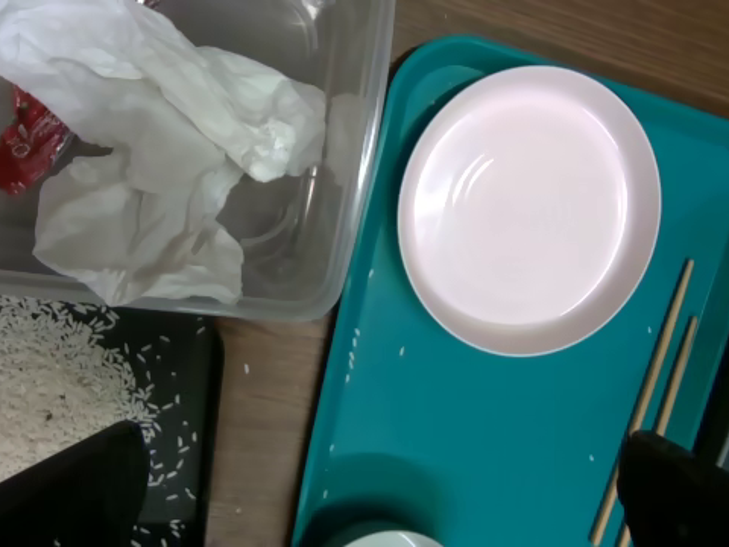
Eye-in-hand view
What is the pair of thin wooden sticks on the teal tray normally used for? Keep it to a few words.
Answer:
Picking up food to eat
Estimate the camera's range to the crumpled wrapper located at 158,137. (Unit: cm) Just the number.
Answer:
23.7
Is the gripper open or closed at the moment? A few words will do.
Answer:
Open, with fingers wide apart
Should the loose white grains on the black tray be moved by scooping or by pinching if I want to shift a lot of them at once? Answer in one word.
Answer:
Scooping
